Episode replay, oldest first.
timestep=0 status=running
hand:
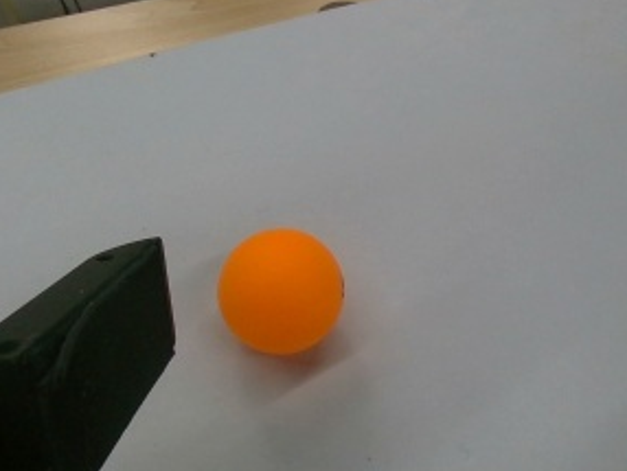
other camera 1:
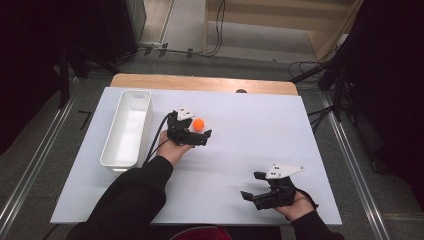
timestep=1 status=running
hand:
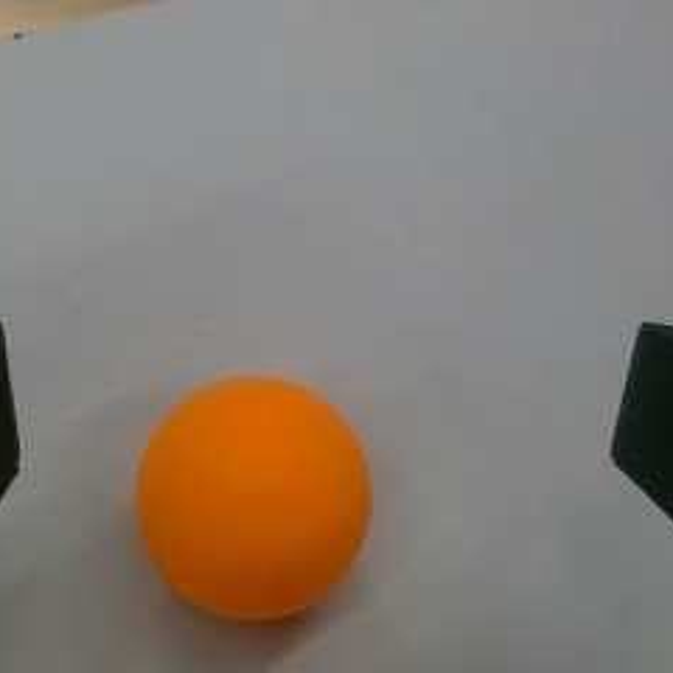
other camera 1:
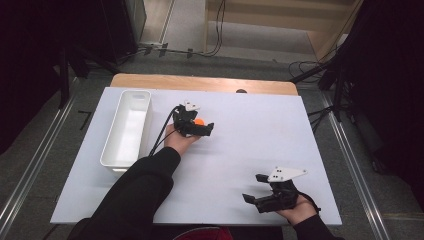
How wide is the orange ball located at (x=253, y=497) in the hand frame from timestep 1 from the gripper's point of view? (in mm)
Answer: about 39mm
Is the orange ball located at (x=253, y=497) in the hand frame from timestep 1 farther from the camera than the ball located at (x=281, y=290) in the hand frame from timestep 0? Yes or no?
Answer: no
